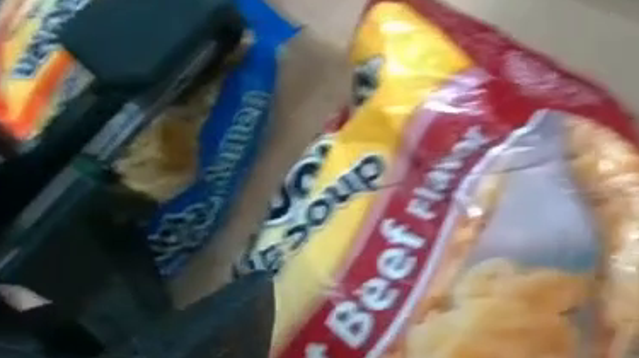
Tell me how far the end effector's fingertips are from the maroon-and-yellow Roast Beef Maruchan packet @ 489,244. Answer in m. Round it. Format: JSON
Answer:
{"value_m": 0.02}
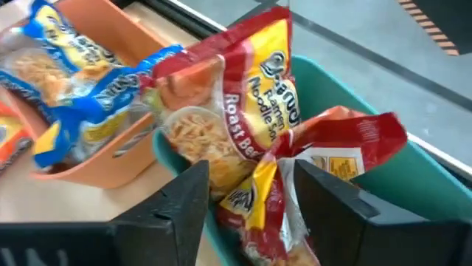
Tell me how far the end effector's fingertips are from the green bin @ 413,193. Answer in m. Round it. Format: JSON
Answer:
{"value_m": 0.11}
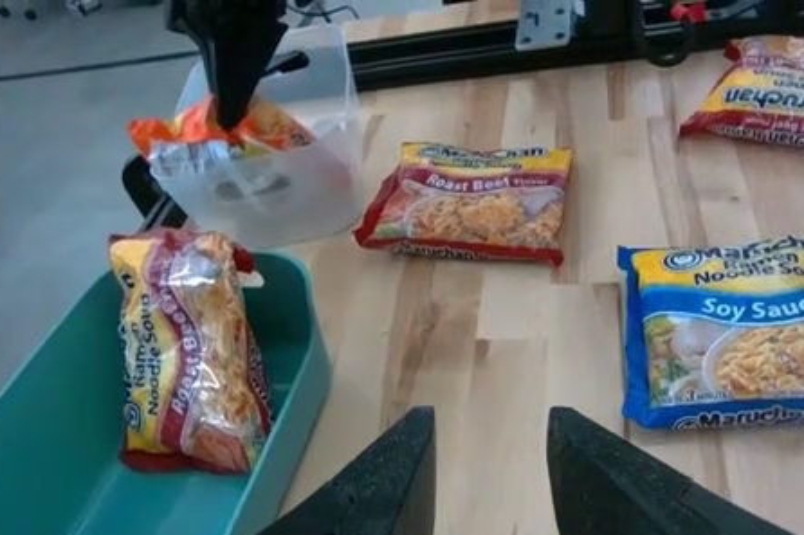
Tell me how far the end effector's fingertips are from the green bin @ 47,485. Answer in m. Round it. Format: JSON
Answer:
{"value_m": 0.31}
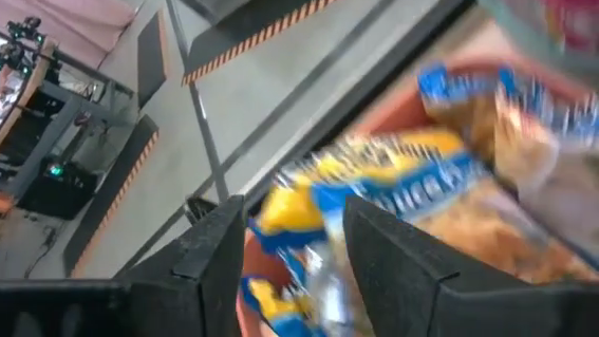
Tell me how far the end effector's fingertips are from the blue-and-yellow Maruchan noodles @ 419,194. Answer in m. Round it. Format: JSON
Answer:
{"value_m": 0.06}
